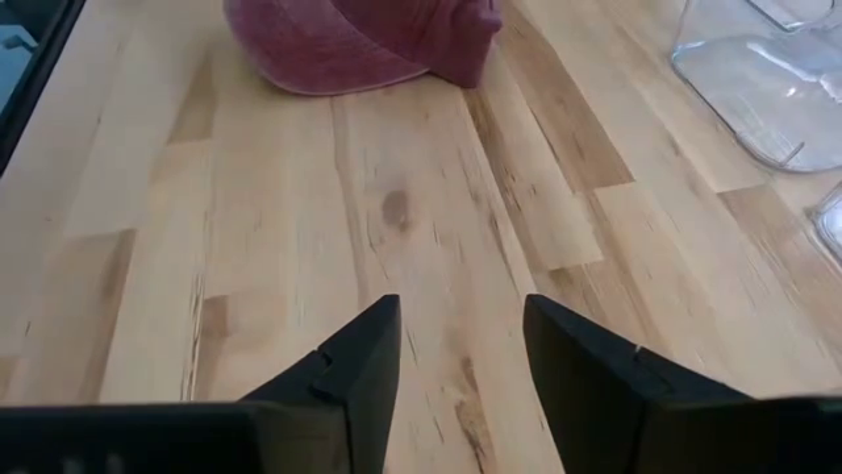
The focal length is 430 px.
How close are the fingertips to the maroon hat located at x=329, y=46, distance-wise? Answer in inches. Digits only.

10.5

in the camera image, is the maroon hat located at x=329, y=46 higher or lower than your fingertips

higher

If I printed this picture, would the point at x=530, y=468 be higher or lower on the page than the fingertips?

lower

